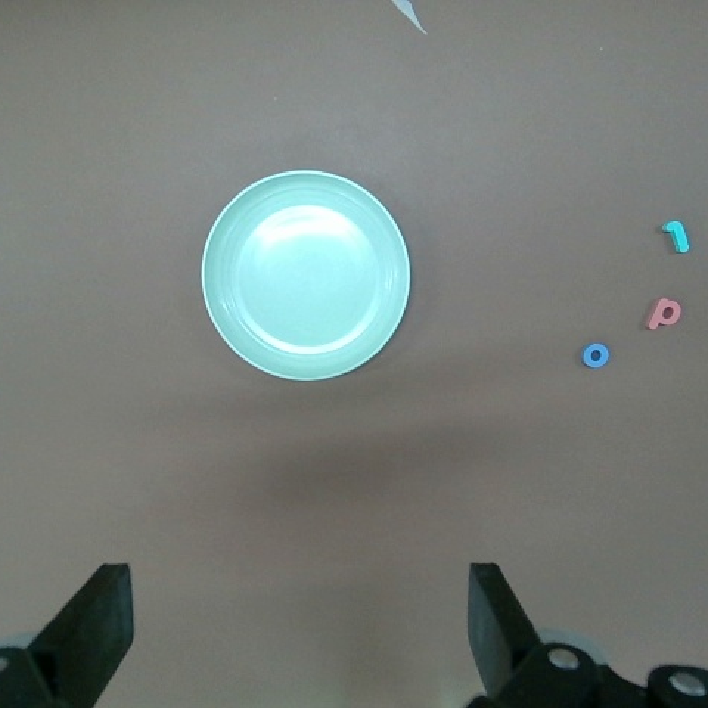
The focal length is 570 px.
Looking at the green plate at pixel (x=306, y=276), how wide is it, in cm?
Something like 19.8 cm.

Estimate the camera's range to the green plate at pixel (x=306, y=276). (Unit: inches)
22.0 in or so.

